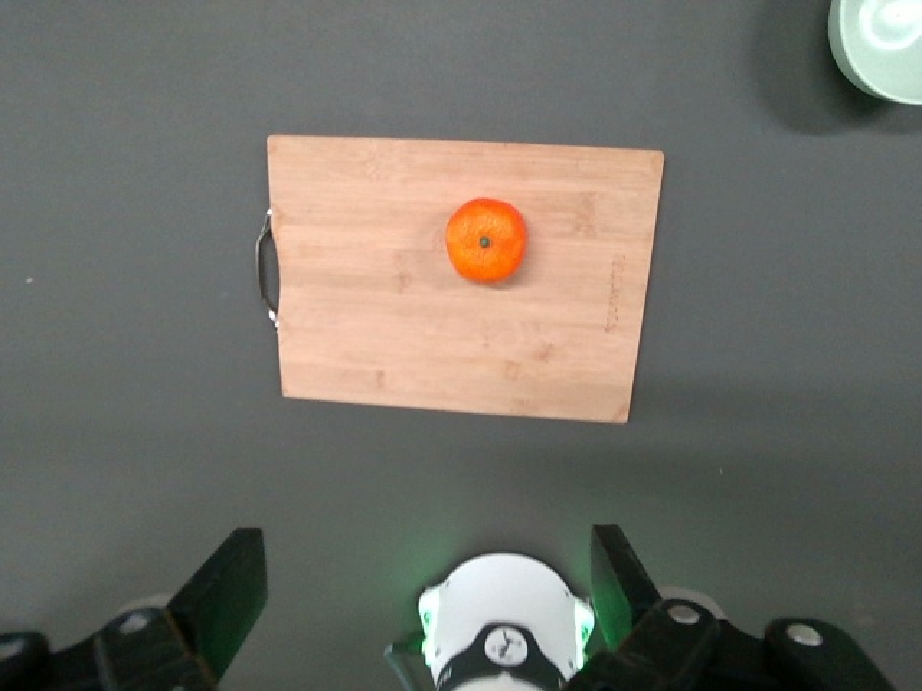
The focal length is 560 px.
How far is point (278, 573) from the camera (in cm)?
61.3
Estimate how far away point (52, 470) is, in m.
0.601
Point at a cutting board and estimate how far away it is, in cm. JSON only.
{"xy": [418, 331], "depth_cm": 50.7}
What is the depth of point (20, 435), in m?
0.591
